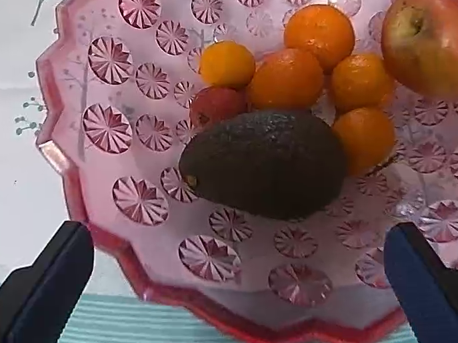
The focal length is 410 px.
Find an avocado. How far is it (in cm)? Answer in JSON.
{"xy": [263, 164], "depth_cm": 18.9}
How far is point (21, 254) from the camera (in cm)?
21.4
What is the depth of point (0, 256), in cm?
21.2
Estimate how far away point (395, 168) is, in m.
0.232
